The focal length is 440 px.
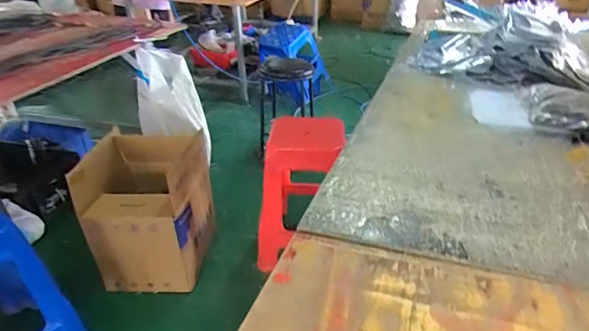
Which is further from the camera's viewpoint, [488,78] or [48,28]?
[48,28]

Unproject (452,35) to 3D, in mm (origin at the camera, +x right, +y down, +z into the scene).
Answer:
(632, -516, 1731)

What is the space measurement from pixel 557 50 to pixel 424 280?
4.077 ft

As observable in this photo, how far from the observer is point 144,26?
2025 millimetres

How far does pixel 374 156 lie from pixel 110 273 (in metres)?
1.107

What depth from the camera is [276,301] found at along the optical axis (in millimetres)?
700

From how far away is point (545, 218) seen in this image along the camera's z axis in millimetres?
847

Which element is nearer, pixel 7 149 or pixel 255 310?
pixel 255 310

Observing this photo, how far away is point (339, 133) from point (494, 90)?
1.933 feet

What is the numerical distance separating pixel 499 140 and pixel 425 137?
7.76 inches

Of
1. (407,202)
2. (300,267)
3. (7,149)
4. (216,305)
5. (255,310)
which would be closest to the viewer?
(255,310)

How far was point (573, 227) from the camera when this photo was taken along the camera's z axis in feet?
2.706

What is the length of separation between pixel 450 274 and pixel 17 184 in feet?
6.973

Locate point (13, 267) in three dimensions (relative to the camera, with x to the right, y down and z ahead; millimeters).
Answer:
(-763, 282, 1282)

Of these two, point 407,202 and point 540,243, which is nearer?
point 540,243

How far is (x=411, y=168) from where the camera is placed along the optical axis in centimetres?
103.3

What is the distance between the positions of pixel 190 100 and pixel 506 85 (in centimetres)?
127.2

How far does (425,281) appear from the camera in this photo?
720 millimetres

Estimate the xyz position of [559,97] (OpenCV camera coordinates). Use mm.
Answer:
(778, -200, 1235)

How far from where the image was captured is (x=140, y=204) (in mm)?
1596

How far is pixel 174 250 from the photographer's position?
1557 mm

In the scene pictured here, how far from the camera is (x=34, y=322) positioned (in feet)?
5.447

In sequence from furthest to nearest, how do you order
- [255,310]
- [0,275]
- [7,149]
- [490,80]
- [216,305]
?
[7,149]
[216,305]
[490,80]
[0,275]
[255,310]
